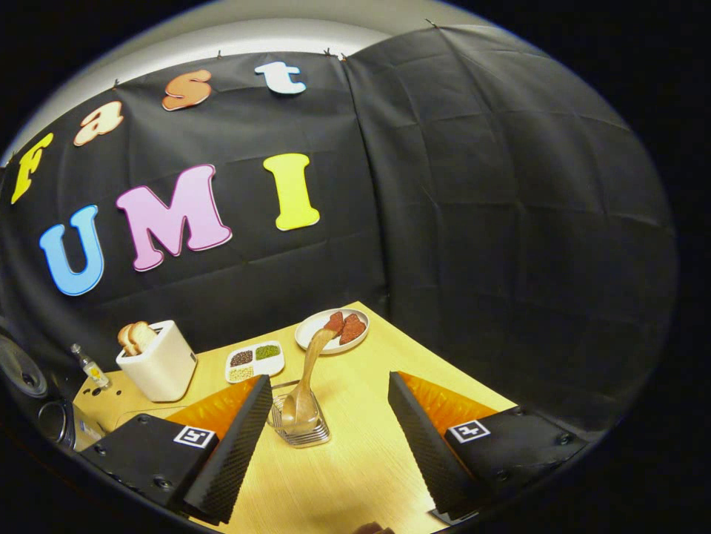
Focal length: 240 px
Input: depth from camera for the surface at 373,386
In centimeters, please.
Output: 41.1 cm
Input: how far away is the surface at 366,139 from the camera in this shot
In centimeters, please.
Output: 97.6 cm
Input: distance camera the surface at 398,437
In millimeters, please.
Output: 278 mm
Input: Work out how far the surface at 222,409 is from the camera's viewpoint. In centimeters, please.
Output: 8.2 cm
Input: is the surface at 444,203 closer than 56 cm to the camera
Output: no
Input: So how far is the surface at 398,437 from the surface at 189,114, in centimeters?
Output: 121.8 cm
